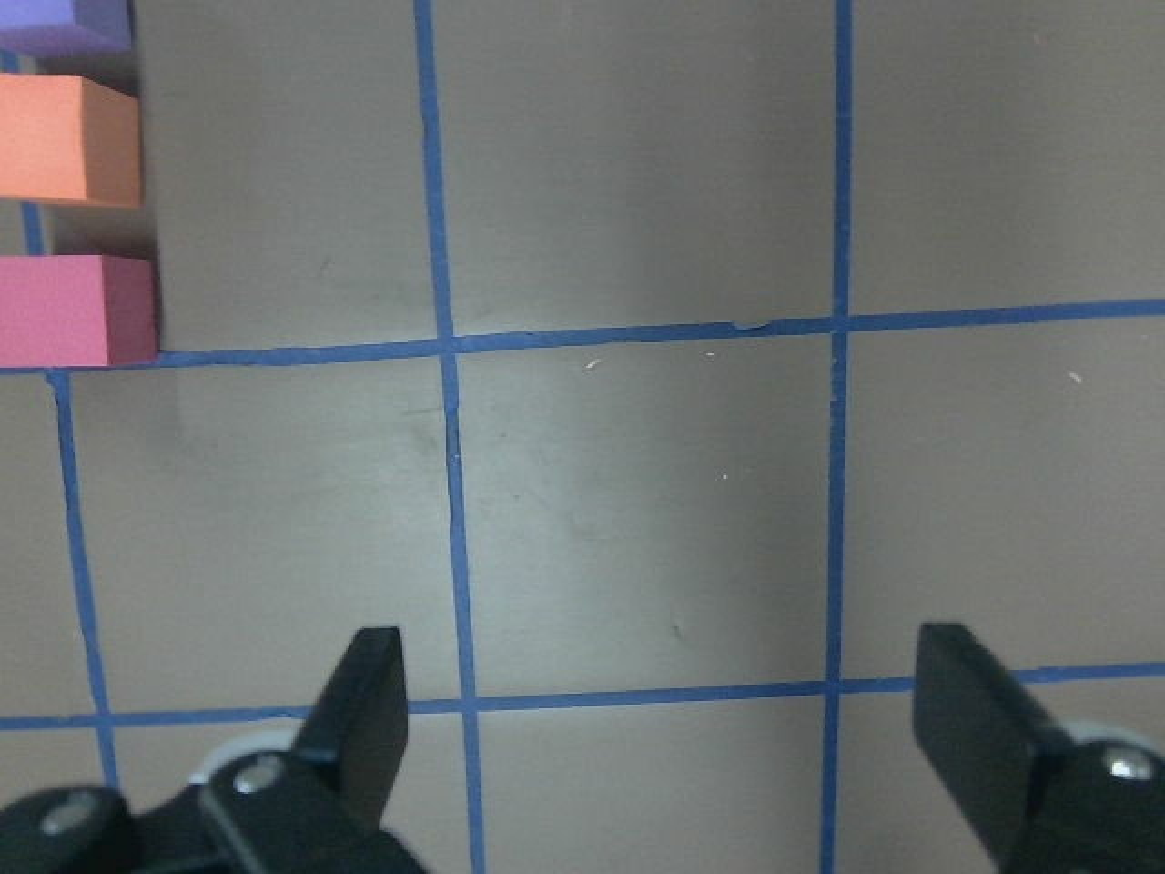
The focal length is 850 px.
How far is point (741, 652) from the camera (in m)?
0.559
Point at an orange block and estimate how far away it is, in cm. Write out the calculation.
Pixel: (70, 144)
Edges: (70, 77), (70, 203)
Apparent size = 203 − 77 = 126 px
True size ≈ 6.3 cm
Distance from the camera = focal length × true size ÷ apparent size = 850 × 6.3 ÷ 126 = 42.5 cm
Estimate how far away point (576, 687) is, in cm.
56.1
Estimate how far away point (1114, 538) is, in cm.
55.0
